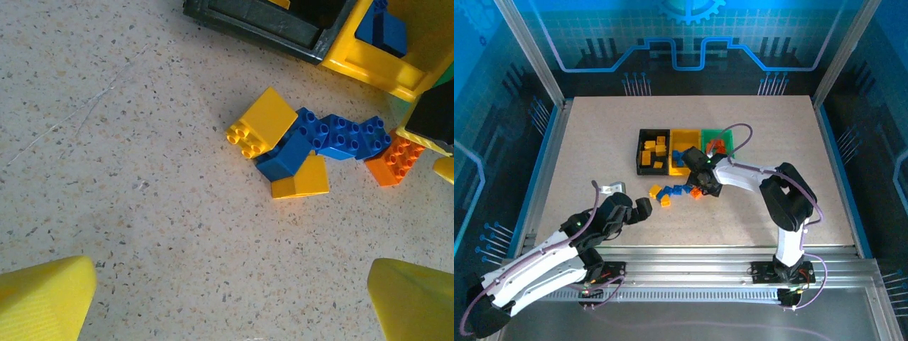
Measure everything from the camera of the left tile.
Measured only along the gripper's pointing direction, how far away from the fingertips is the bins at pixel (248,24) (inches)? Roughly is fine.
Estimated 6 inches.
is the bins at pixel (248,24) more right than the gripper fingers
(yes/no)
Yes
